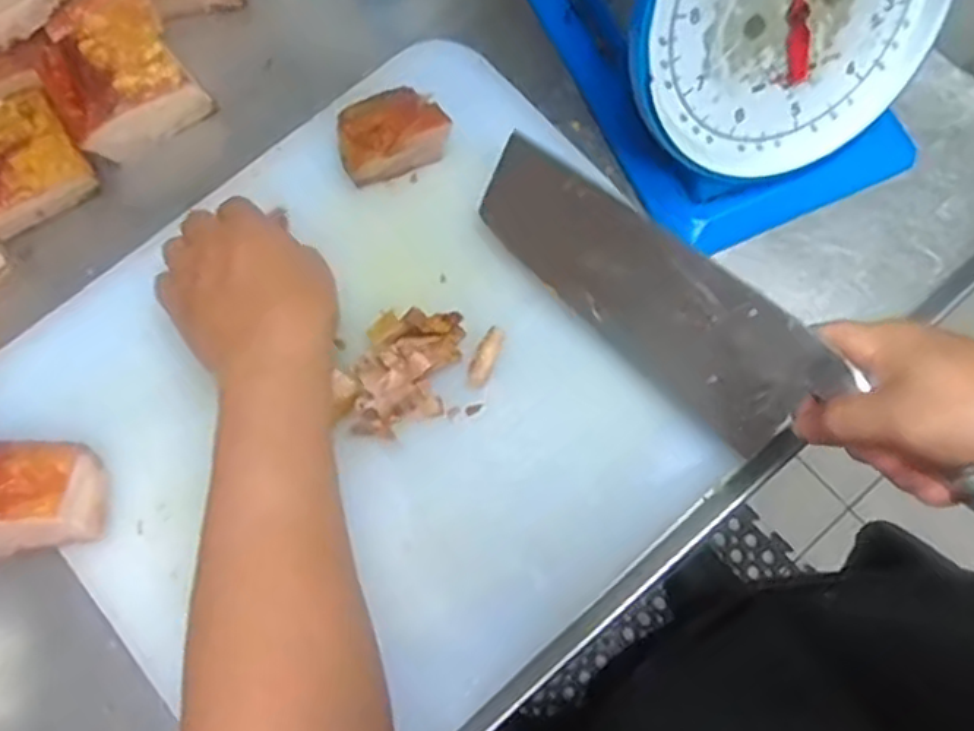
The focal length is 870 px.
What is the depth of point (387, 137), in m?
0.531
